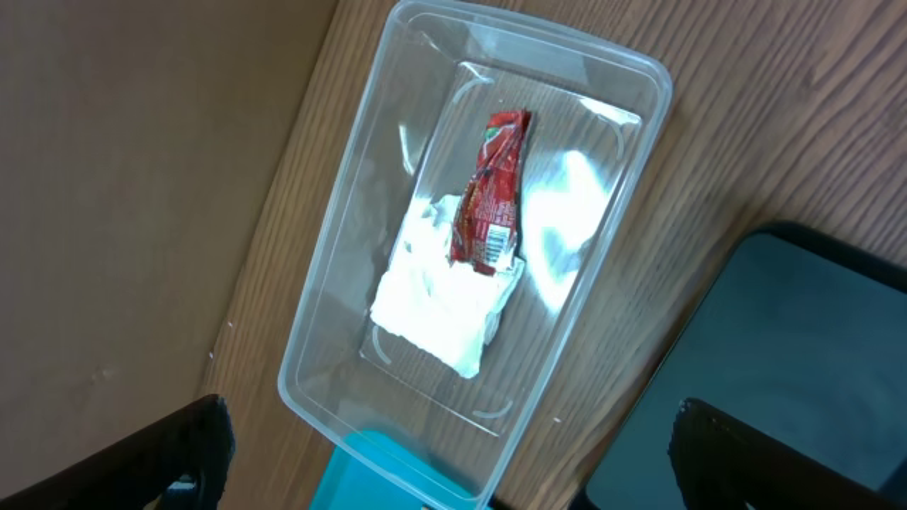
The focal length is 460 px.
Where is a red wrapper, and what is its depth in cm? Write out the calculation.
Position in the image: (488, 191)
Edge pixels: (480, 273), (503, 112)
Size in pixels = √((503 - 480)² + (273 - 112)²) = 163 px
True size ≈ 13.0 cm
Distance = focal length × true size / size in pixels = 460 × 13.0 / 163 = 36.7 cm
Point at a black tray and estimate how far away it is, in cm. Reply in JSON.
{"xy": [767, 370], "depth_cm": 32.0}
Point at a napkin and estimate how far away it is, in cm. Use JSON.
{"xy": [441, 296], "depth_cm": 38.7}
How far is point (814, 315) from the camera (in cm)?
30.7
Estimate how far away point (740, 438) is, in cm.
7.4
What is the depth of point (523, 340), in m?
0.39
